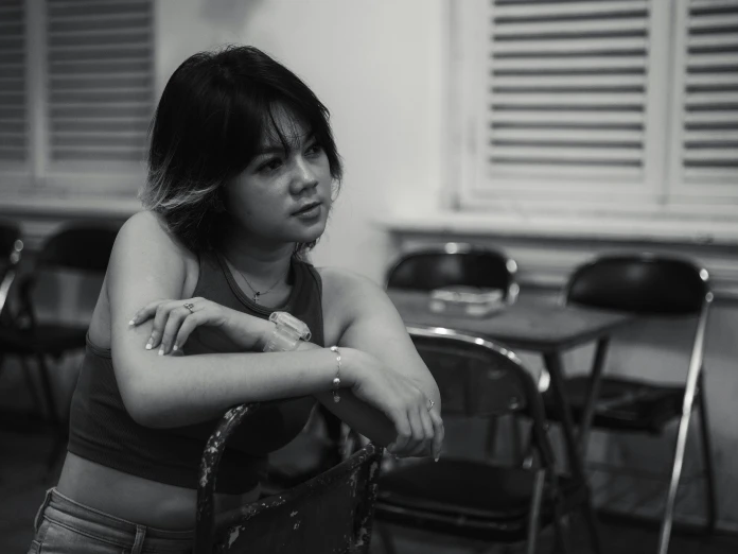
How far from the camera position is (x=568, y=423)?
2755 millimetres

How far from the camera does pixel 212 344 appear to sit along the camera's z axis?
1415mm

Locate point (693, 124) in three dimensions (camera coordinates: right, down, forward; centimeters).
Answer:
(128, -60, 382)

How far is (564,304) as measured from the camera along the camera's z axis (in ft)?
12.4

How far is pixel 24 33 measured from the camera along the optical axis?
17.5 feet

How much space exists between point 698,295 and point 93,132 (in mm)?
3304

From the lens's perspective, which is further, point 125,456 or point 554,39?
point 554,39

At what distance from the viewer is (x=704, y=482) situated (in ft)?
12.5

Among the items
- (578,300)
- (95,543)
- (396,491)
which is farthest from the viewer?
(578,300)

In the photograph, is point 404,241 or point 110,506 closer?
point 110,506

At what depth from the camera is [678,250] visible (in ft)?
12.4

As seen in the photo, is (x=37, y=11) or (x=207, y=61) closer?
(x=207, y=61)

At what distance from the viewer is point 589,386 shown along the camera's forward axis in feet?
10.8

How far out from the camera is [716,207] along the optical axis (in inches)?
150

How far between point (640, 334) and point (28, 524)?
2.50 metres

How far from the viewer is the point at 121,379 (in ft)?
4.15

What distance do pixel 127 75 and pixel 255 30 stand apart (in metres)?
0.96

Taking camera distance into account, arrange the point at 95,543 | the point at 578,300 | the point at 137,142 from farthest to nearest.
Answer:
the point at 137,142 → the point at 578,300 → the point at 95,543

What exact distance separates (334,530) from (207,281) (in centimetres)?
45

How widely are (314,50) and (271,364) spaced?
333cm

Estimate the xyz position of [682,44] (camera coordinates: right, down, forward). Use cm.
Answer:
(122, -91, 378)

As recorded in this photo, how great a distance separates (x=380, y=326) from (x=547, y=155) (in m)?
2.67

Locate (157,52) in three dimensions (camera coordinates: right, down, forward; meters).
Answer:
(-1.05, -1.11, 4.76)
